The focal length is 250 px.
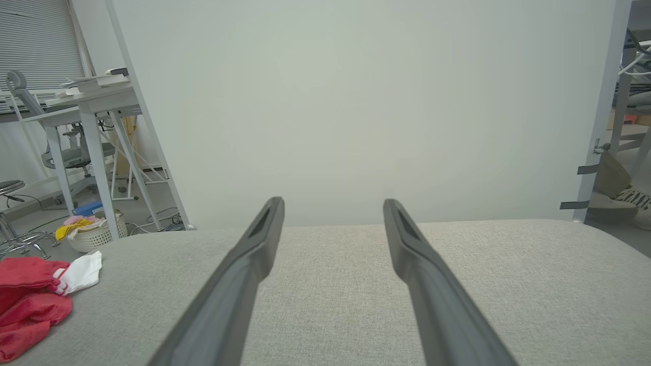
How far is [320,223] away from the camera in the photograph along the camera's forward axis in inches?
30.56

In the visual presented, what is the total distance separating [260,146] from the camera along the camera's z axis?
2.377 ft

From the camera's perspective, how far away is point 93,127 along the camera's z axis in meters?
1.04

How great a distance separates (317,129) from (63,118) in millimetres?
1638

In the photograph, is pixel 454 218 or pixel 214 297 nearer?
pixel 214 297

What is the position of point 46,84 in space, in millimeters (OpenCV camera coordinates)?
(-2770, -979, 2332)

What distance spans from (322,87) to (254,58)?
19.0 centimetres

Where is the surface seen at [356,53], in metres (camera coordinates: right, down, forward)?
(0.075, -0.300, 0.577)

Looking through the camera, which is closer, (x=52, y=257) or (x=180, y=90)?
(x=180, y=90)

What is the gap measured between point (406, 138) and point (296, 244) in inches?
15.01

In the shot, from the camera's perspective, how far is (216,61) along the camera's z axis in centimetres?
65.6

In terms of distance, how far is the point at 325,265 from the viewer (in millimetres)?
382

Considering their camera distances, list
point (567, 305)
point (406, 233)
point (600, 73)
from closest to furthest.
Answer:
point (406, 233) < point (567, 305) < point (600, 73)

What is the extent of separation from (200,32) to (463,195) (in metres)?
0.81

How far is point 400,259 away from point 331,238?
0.39 m

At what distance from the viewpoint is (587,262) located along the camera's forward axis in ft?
1.06

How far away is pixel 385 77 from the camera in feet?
1.92

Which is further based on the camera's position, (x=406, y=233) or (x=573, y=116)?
(x=573, y=116)

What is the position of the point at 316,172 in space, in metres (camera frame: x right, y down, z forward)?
(-0.023, -0.028, 0.716)

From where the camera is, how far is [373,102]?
2.003 ft

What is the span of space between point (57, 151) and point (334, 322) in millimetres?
2041

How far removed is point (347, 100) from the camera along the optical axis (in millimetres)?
623

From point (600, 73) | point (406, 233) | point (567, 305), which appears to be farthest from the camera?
point (600, 73)
